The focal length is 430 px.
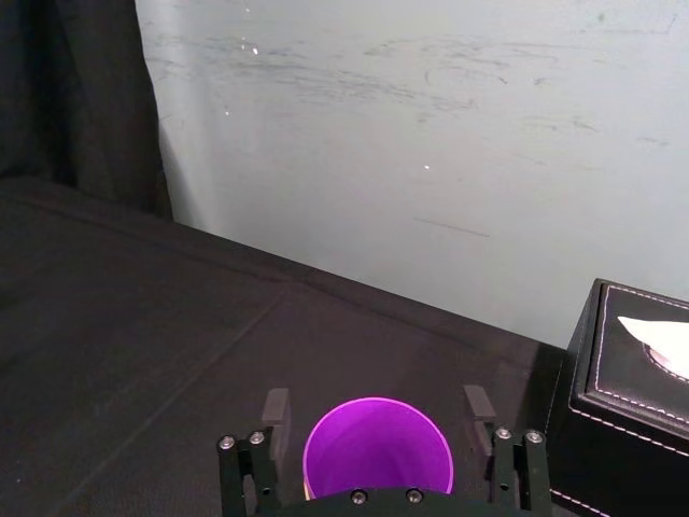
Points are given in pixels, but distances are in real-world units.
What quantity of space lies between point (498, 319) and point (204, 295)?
1.592ft

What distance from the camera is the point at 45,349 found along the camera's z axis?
0.37m

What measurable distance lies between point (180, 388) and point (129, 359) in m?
0.06

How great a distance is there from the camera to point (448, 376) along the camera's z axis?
0.35m

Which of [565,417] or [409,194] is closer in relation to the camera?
[565,417]

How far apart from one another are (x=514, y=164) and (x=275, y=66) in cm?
40.9

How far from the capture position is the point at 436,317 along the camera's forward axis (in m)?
0.42

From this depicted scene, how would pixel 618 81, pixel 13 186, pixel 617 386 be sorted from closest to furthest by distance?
pixel 617 386
pixel 618 81
pixel 13 186

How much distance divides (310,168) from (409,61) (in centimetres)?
25.3

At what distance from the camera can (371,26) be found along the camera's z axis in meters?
0.58

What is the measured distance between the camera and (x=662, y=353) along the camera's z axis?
24.2cm

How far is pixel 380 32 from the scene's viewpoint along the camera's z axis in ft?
1.90

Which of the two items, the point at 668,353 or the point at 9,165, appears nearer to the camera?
the point at 668,353

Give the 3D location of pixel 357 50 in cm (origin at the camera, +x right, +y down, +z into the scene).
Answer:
(1.3, -31.0, 60.7)

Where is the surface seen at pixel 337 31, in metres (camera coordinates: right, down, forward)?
(-0.016, -0.338, 0.610)

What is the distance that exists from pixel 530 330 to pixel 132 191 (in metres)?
0.74

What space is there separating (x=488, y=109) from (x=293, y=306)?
36.8 cm

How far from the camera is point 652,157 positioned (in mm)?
490

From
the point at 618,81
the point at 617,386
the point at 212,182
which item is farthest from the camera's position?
the point at 212,182

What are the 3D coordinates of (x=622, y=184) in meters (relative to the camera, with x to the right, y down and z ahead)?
(0.338, -0.100, 0.519)

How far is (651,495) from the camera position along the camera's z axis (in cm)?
22.6

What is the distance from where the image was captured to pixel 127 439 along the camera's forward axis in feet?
0.99

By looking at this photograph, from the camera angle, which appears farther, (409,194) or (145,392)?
(409,194)
